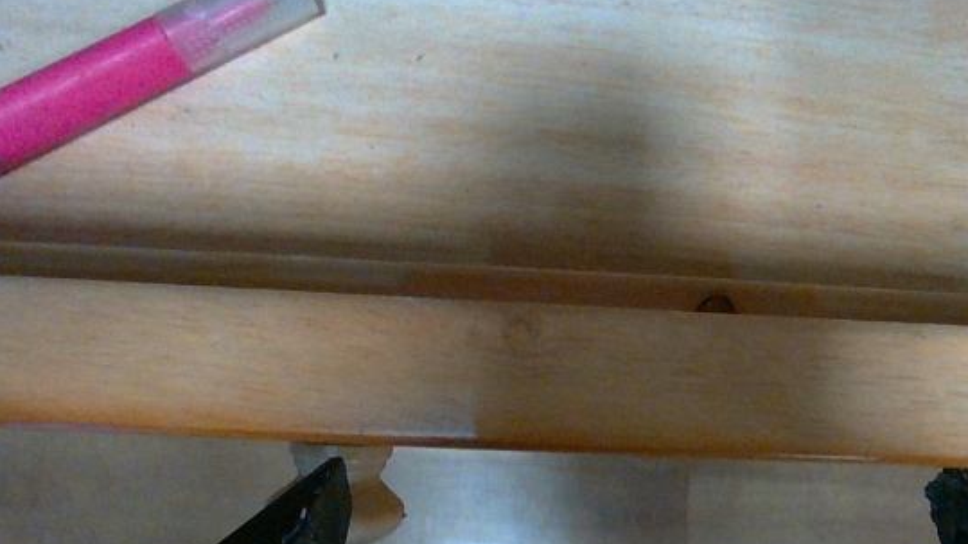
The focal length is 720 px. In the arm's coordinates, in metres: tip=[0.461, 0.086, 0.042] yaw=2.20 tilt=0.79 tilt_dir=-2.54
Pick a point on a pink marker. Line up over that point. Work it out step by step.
Pink marker: at (148, 54)
Going straight down, the gripper lands at: (625, 475)
Error right in the image ≈ -0.112 m
Error up in the image ≈ 0.103 m
Image right, in the arm's axes = (cos(yaw), sin(yaw)) = (cos(2.20), sin(2.20)) = (-0.589, 0.808)
Image up, in the arm's axes = (-sin(yaw), cos(yaw)) = (-0.808, -0.589)
Move = error right · image right + error up · image up = -0.112 · (-0.589, 0.808) + 0.103 · (-0.808, -0.589) = (-0.017, -0.151) m
New position = tip + move = (0.461, 0.086) + (-0.017, -0.151) = (0.444, -0.065) m
Distance to move = √((-0.017)² + (-0.151)²) = 0.152 m
Lined up before the move (within 0.02 m)? 0.152 ≥ 0.02, so no
